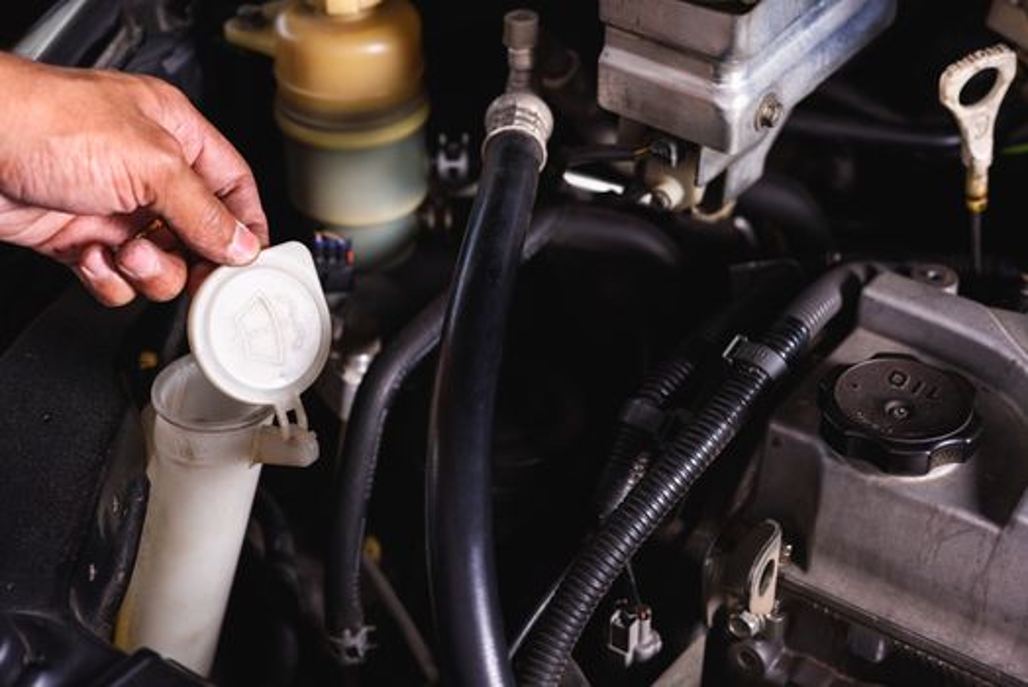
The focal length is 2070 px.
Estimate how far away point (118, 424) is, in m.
0.828
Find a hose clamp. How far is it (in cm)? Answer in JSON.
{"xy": [520, 118], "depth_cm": 83.4}
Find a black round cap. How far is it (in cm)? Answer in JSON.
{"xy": [899, 415], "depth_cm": 78.3}
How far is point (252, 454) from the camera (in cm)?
82.7
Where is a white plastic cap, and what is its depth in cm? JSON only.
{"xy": [261, 326], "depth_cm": 80.4}
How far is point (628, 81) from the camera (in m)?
0.826
